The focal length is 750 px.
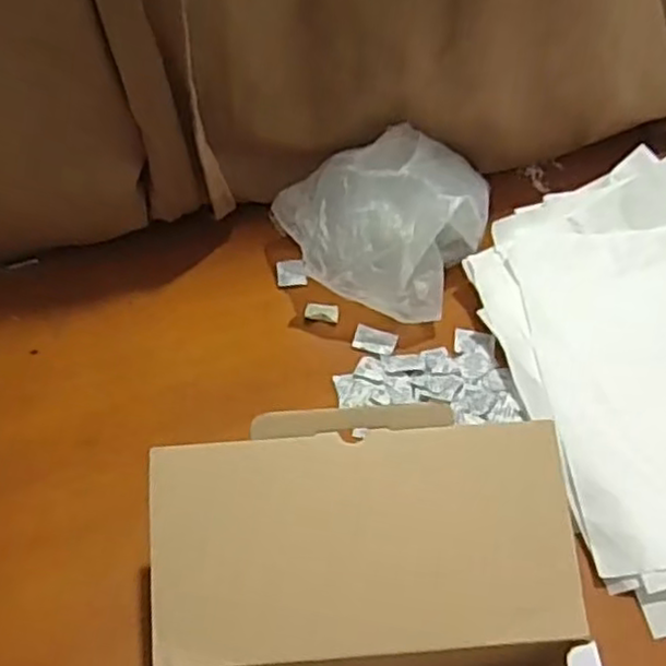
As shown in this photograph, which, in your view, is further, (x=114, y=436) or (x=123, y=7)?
(x=114, y=436)

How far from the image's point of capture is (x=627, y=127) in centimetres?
88.1

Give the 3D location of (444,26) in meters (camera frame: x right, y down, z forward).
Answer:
(0.096, -0.261, 0.675)

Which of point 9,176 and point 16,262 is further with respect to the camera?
point 16,262

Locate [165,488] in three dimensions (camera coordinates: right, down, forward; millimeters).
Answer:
(-111, 103, 487)

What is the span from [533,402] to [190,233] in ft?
1.34

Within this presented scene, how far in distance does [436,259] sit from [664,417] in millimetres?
252

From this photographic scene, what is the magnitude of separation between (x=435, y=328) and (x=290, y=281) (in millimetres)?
156

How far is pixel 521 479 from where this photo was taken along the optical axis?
49.5 centimetres

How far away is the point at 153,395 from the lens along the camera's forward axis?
0.70 m

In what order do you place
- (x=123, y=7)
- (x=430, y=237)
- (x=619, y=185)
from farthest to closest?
(x=619, y=185) → (x=430, y=237) → (x=123, y=7)

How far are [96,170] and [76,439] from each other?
24.6cm

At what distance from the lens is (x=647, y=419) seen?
0.68 metres

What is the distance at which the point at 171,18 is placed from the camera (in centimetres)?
56.4

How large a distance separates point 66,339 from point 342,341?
0.27 metres

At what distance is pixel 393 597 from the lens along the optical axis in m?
0.48

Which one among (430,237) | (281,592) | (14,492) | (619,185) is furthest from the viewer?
(619,185)

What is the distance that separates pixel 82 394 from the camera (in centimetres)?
69.2

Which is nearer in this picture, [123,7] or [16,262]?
[123,7]

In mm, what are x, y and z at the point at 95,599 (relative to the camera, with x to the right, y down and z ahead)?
(-191, 215, 584)

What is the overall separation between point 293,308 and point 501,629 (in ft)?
1.30

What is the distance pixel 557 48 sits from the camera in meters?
0.72

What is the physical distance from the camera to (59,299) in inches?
30.19
